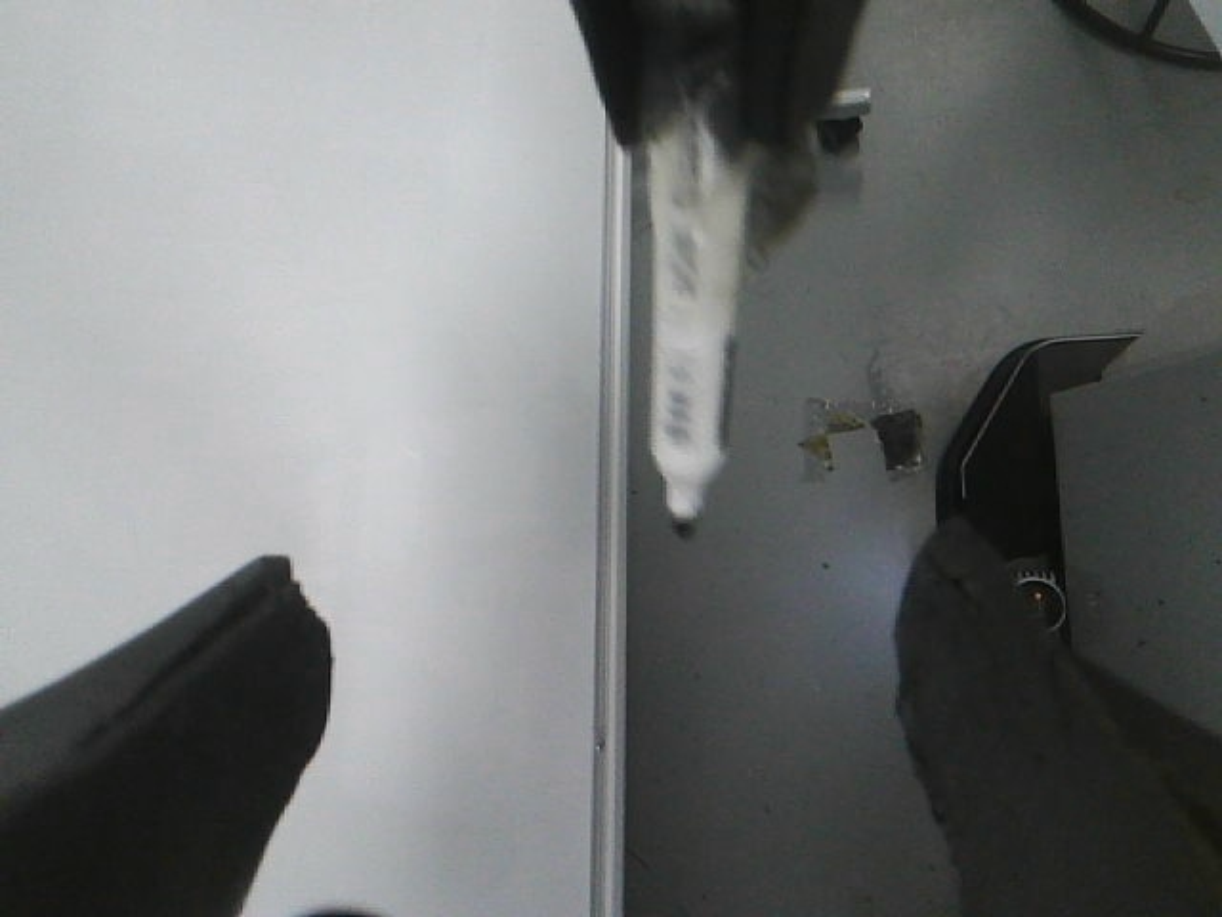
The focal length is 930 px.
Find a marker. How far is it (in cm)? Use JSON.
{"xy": [697, 186], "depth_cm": 14.3}
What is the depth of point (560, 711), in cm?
39.1
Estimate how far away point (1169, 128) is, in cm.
116.0
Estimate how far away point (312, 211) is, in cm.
34.6
